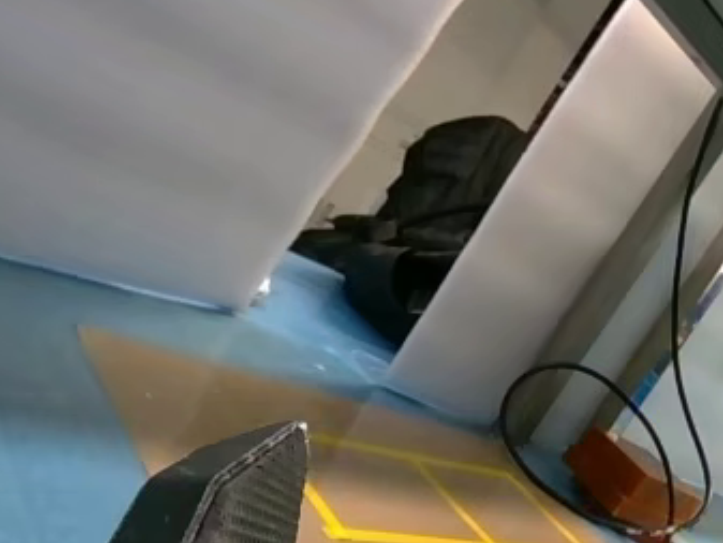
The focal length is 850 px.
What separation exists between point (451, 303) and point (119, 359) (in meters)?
0.337

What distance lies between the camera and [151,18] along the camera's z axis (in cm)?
57.8

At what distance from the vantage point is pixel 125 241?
26.21 inches

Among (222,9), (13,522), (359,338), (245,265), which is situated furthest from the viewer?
(359,338)

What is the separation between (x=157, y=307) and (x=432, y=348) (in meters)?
0.265

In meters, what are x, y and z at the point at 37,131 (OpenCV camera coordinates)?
(-0.207, -0.089, 0.586)

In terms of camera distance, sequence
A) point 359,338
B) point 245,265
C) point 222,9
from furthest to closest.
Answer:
1. point 359,338
2. point 245,265
3. point 222,9

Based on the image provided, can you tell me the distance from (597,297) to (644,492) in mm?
204

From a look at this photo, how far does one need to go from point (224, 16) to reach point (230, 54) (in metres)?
0.028

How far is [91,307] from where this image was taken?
62.4 centimetres

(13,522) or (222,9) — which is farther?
(222,9)

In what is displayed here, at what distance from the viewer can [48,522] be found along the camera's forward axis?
1.250 ft

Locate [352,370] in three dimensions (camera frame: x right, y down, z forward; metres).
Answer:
(-0.006, 0.096, 0.814)

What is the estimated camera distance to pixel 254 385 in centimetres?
64.9

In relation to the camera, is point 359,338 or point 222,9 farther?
point 359,338

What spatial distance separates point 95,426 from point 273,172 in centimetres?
28.1

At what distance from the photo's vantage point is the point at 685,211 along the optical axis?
0.815 metres

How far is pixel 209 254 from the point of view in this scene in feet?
2.332

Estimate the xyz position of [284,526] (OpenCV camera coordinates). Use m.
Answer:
(-0.009, 0.029, 0.094)

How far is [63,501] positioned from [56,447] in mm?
47

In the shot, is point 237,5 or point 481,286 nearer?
point 237,5

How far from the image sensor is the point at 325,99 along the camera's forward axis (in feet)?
2.212

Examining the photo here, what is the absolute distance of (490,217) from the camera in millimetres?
783
